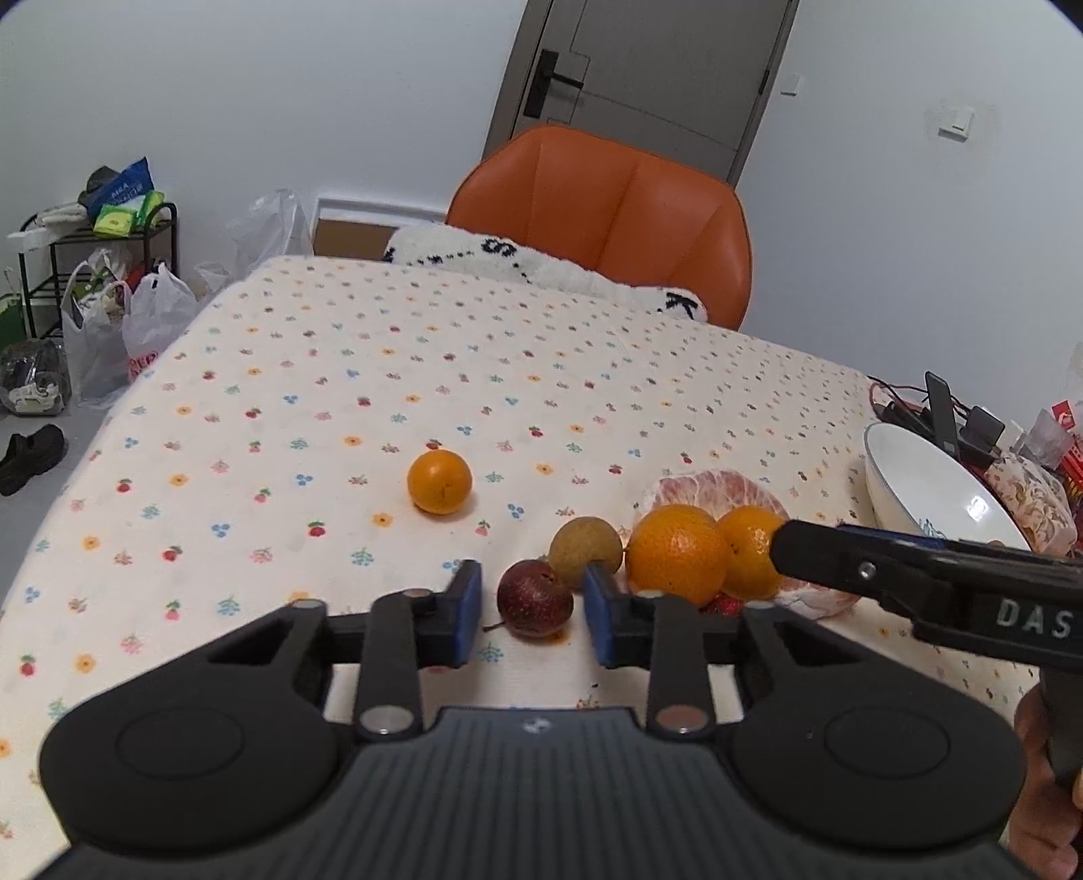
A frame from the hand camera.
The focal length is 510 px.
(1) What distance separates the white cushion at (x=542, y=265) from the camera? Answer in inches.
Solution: 27.3 in
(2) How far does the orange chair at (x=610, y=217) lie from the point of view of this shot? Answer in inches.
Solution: 29.9 in
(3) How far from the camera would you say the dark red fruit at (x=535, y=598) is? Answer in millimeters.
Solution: 157 mm
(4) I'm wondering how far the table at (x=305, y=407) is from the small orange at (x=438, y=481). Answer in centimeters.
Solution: 9.1 cm
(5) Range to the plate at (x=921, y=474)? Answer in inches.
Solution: 13.0 in
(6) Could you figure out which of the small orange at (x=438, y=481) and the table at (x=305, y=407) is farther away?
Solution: the table
